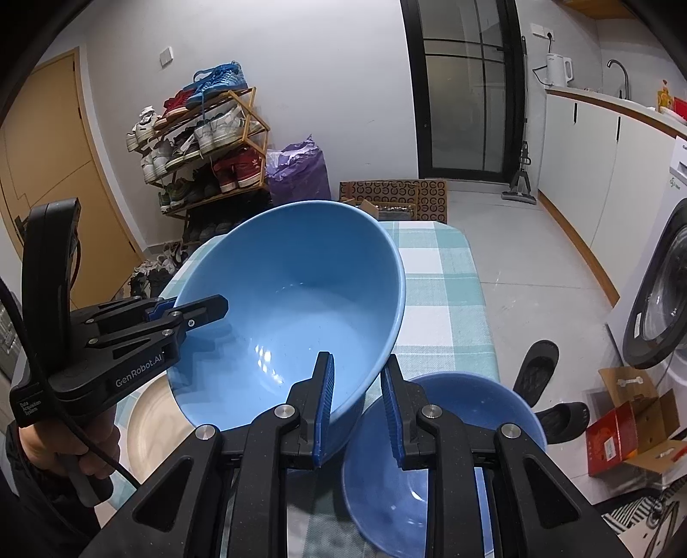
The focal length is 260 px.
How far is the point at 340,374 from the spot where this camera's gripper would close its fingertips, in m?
0.055

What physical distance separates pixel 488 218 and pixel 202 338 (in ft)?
5.303

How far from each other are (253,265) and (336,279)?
7.2 cm

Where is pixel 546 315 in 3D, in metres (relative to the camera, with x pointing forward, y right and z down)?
(0.852, 0.761, 0.073)

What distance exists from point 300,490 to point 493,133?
6.578 feet

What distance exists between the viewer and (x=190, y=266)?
1.918ft

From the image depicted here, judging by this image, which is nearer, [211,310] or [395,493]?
[211,310]

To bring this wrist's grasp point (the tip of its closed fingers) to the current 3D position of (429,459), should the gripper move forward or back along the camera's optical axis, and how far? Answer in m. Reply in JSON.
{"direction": "back", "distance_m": 0.066}

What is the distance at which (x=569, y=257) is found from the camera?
3.501 feet

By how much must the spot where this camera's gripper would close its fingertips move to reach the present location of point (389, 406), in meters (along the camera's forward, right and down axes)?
(-0.040, 0.011, 0.003)

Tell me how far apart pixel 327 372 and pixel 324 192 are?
110.3cm

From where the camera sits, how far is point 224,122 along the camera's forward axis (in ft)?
2.461

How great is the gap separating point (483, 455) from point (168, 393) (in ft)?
1.353

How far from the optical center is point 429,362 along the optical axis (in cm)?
32.3

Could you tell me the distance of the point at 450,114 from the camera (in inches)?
52.91

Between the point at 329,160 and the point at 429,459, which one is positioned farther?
the point at 329,160

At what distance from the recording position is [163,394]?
299mm

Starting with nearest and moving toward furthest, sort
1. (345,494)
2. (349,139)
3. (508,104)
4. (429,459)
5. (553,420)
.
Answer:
(429,459) < (345,494) < (553,420) < (349,139) < (508,104)

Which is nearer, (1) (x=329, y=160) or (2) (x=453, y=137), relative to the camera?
(1) (x=329, y=160)

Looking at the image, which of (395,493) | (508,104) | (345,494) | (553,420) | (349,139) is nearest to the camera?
(345,494)

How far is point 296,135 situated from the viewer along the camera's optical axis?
1.011 metres

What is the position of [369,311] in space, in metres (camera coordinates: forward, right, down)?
(0.181, 0.010, 0.010)

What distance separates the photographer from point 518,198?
1.505 metres

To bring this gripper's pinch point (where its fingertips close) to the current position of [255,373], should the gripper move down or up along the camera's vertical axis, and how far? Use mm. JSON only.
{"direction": "down", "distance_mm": 24}

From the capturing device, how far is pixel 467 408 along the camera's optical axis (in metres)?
0.222

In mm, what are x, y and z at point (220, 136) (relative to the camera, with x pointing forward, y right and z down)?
(784, -527, -625)

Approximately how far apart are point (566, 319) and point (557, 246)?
0.572m
